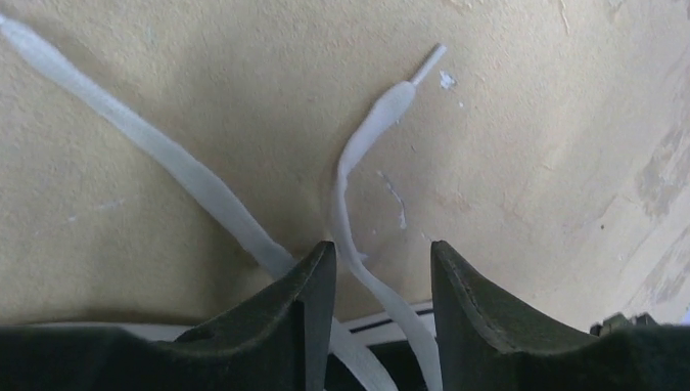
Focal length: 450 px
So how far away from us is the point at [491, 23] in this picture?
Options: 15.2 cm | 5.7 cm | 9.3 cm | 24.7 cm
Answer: 15.2 cm
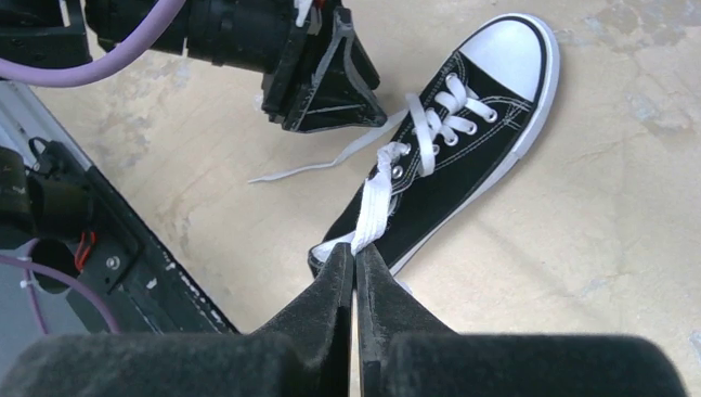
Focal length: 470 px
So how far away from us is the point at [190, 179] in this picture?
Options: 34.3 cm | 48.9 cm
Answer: 48.9 cm
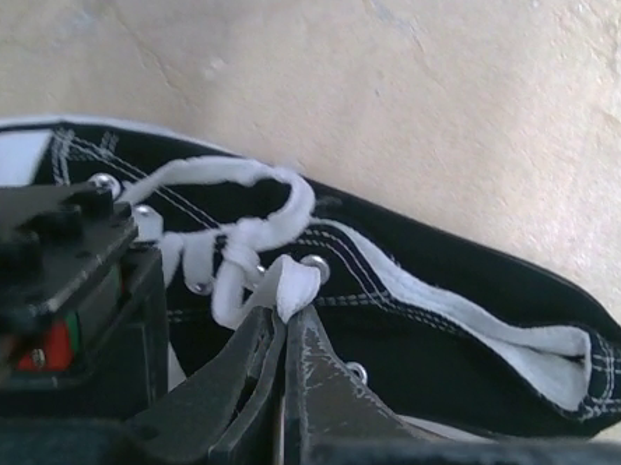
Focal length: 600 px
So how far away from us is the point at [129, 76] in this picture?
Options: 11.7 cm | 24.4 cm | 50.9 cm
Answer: 24.4 cm
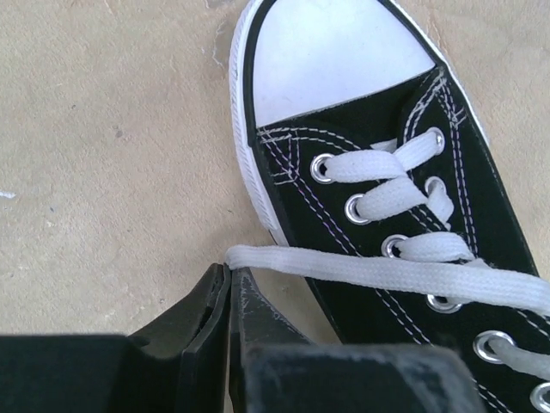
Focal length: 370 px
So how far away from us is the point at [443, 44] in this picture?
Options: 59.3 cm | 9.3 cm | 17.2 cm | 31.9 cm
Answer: 17.2 cm
